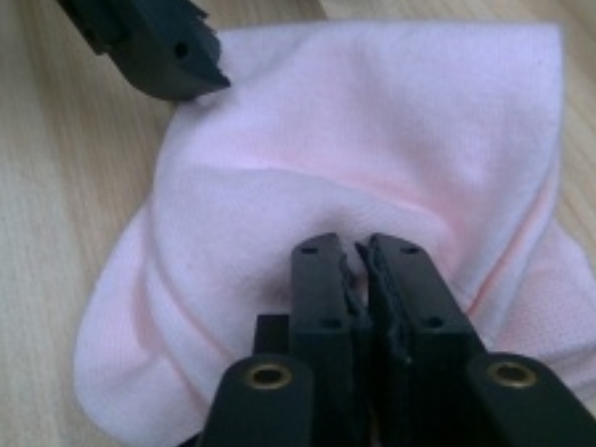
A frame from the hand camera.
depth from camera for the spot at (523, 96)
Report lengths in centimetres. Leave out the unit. 9.9
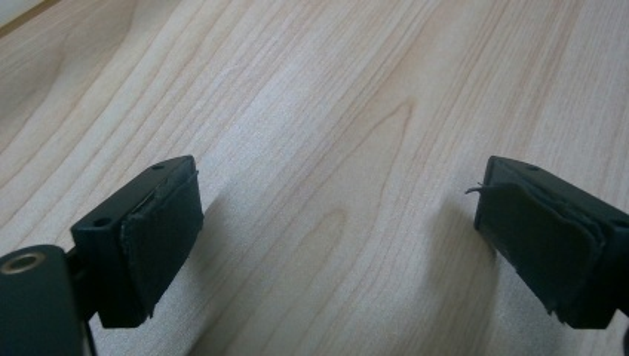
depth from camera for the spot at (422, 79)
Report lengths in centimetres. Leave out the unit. 12.2
